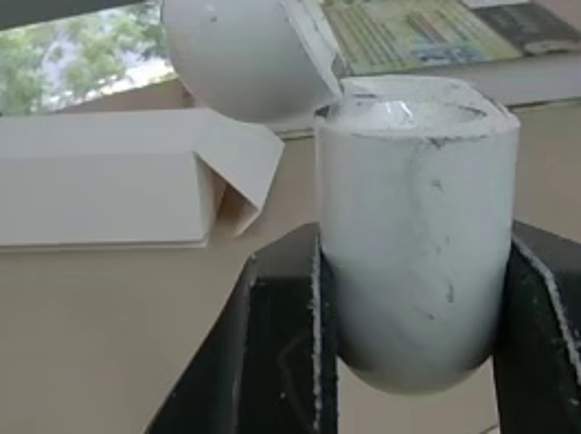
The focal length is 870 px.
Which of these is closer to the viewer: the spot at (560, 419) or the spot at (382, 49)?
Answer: the spot at (560, 419)
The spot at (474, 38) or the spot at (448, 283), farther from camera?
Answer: the spot at (474, 38)
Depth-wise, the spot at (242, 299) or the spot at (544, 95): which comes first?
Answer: the spot at (242, 299)
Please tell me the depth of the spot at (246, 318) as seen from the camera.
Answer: approximately 7.6 centimeters
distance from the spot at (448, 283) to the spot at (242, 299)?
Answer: approximately 2.0 centimeters
